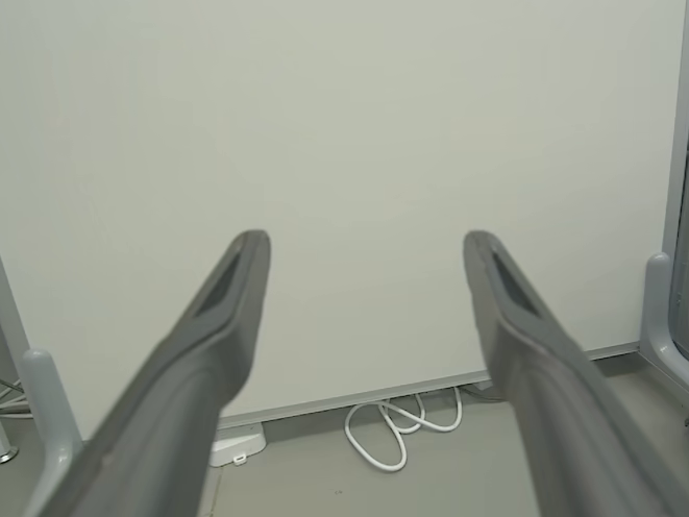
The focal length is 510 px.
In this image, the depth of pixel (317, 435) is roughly 87 centimetres.
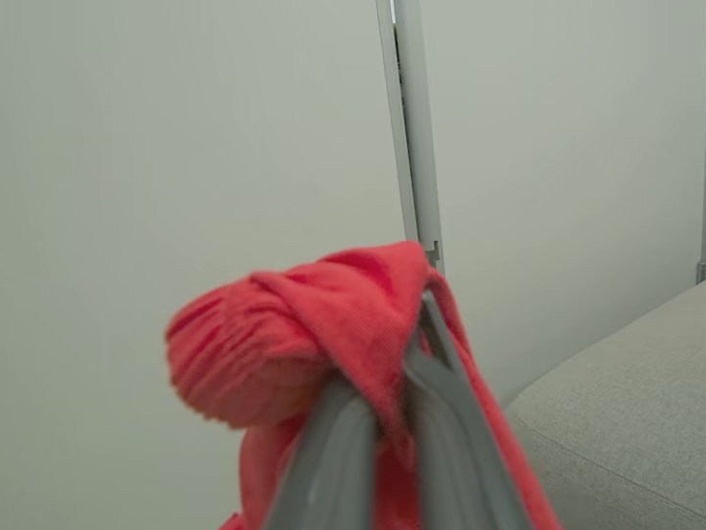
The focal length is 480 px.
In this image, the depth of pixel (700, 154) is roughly 122 centimetres.
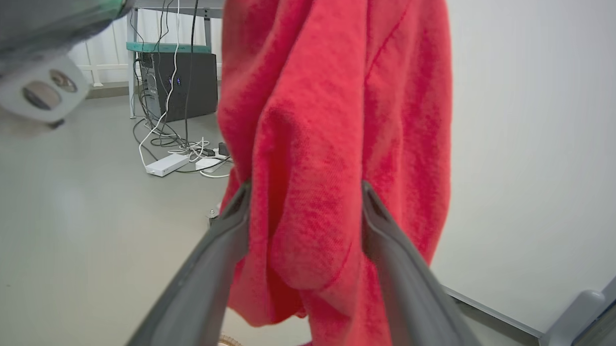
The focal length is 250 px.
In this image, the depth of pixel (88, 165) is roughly 114 centimetres.
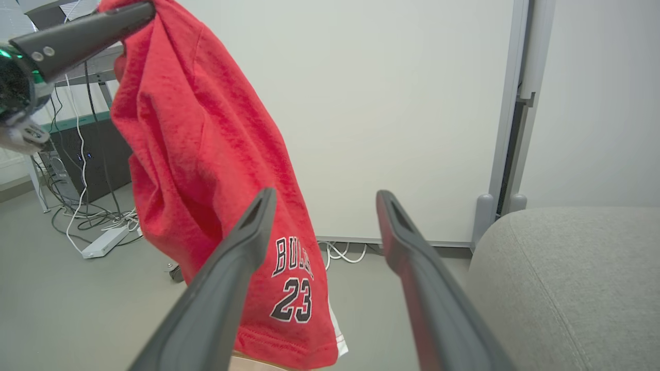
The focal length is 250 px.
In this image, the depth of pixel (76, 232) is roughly 123 centimetres.
